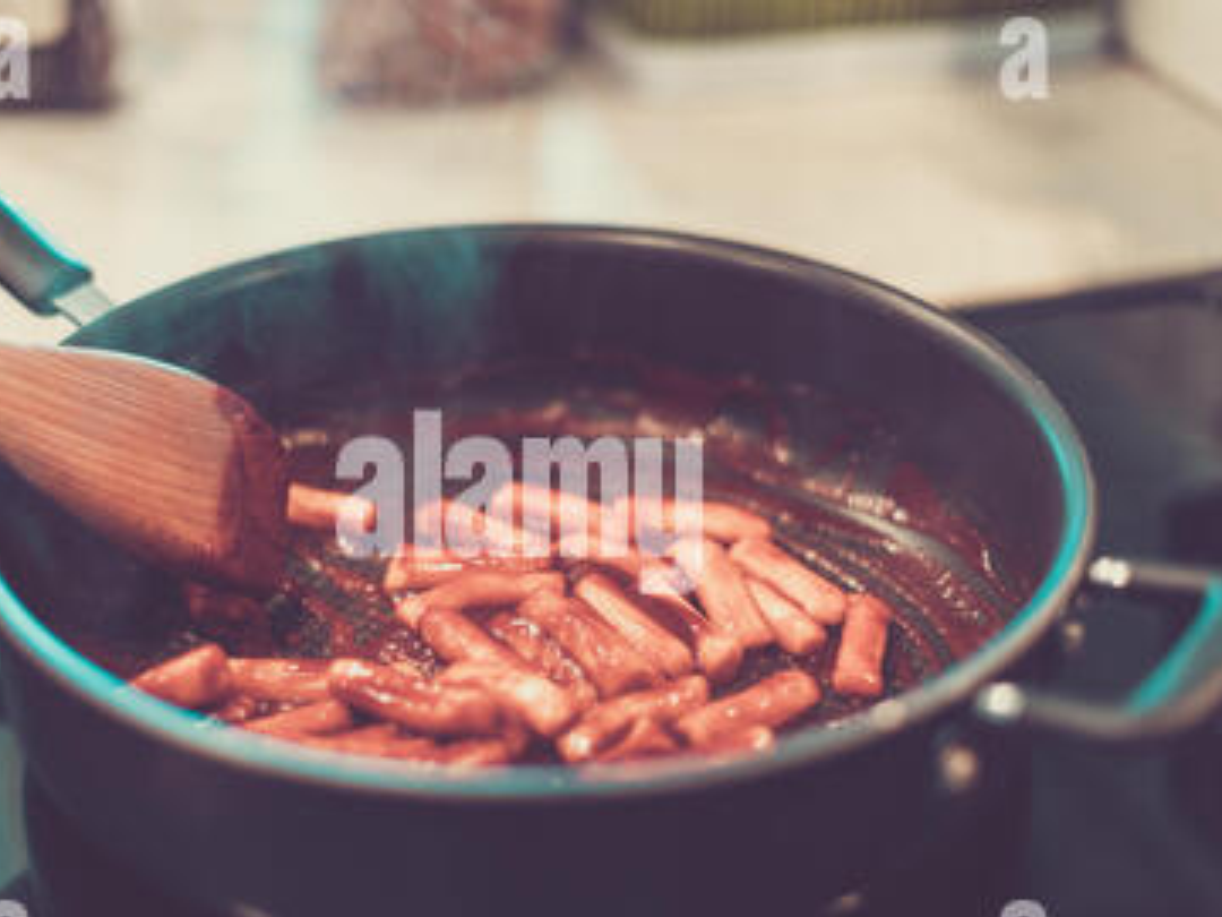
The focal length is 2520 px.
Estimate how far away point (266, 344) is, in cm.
86.2
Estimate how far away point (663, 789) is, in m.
0.588
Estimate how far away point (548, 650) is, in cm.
78.4
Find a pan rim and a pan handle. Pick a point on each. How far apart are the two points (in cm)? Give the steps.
Pan rim: pixel (616, 776), depth ≈ 58.8 cm
Pan handle: pixel (1172, 677), depth ≈ 60.1 cm
Difference across the image ≈ 13.5 cm
Depth difference = 60.1 - 58.8 = 1.3 cm
Straight-line distance = √(difference across the image² + depth difference²) = √(13.5² + 1.3²) = 13.6 cm
